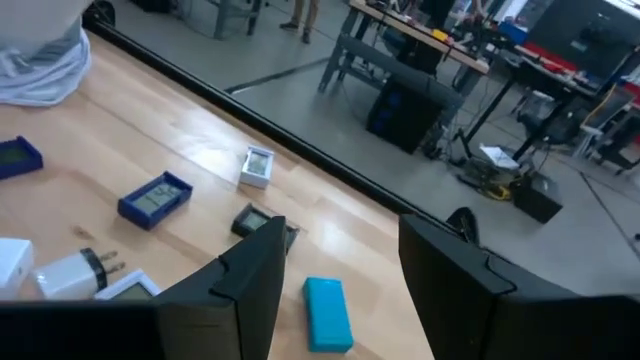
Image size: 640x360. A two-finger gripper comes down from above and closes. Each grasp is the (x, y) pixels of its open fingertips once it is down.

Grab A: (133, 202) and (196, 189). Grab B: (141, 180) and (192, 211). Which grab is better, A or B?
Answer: B

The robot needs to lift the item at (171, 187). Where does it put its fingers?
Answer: [[134, 188], [181, 217]]

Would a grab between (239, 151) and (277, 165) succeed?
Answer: Yes

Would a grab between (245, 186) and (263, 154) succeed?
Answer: Yes

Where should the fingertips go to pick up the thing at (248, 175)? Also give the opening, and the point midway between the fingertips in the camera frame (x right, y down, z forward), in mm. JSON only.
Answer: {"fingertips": [[235, 163], [276, 176]], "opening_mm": 54, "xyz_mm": [-79, -11, 417]}

